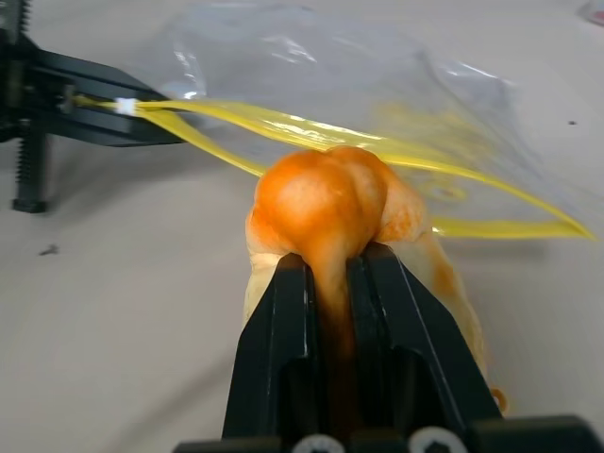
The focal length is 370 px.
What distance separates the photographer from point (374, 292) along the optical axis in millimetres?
70

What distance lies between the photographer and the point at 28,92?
166 mm

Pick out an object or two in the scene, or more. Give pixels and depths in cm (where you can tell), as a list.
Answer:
- yellow seal strip [284,124]
- snack [326,202]: 8.1 cm

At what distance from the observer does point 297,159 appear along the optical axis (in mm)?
90

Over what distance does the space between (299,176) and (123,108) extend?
0.436ft

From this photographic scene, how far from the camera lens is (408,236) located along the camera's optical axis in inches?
3.70

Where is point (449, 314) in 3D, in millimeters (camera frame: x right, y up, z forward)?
(26, -15, 65)

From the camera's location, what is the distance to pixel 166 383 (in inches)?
4.99

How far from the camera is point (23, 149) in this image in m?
0.173

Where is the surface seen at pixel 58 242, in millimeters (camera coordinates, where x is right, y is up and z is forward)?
(-111, -7, 171)

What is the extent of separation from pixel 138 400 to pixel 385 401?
96mm

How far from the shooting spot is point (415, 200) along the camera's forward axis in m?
0.098

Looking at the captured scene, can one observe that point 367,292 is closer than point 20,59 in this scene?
Yes

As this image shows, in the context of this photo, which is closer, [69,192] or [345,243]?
[345,243]

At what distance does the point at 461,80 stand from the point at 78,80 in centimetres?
20.9

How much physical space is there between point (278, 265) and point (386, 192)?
0.111 feet

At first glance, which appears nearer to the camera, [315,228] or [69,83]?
[315,228]

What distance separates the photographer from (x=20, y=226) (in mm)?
178
